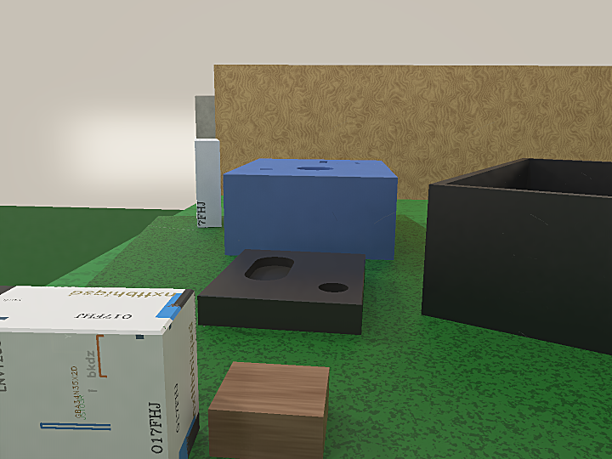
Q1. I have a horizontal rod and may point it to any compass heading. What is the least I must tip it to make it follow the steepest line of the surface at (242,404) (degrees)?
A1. 0 deg

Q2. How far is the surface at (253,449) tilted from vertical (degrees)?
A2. 0 deg

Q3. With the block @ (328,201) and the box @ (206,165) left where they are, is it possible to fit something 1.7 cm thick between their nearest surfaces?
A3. yes

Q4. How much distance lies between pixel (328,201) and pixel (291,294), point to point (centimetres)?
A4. 13.9 cm

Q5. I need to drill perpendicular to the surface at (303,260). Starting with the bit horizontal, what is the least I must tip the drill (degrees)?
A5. 90 deg

